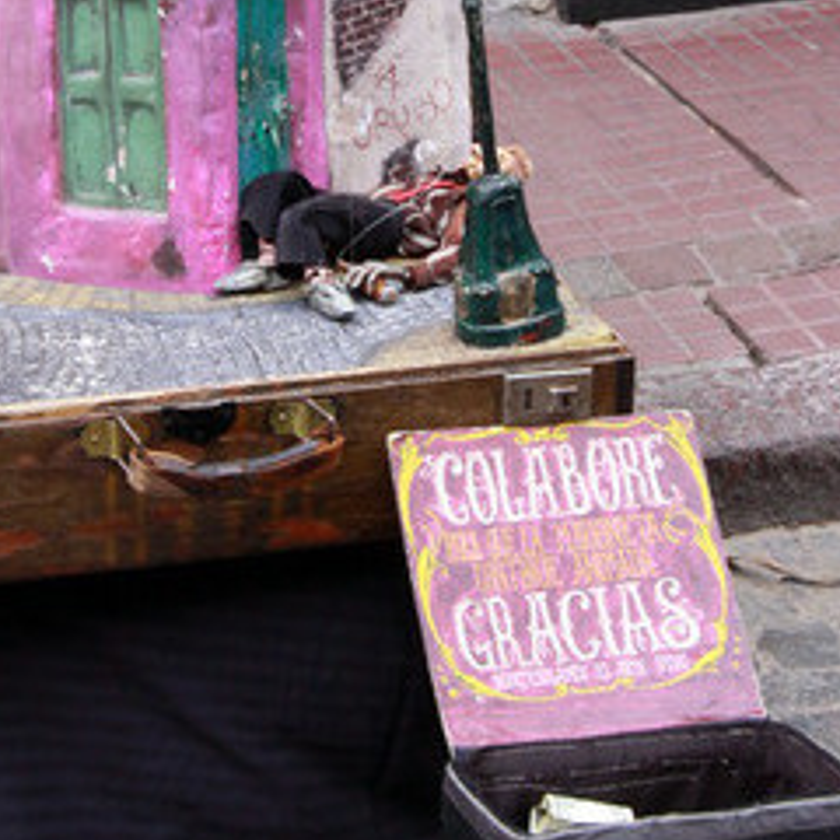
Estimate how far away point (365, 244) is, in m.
2.76
